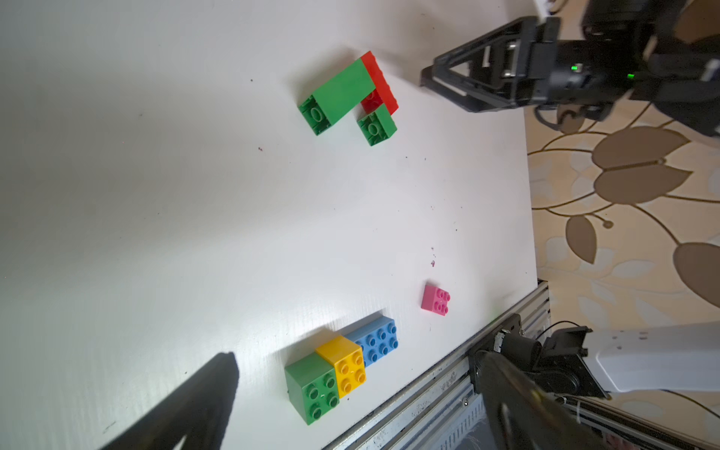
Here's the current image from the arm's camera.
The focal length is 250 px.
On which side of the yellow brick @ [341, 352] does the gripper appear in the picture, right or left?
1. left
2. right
2
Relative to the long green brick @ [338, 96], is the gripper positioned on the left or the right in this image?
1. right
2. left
1
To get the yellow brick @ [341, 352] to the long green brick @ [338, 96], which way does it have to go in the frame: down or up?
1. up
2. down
1
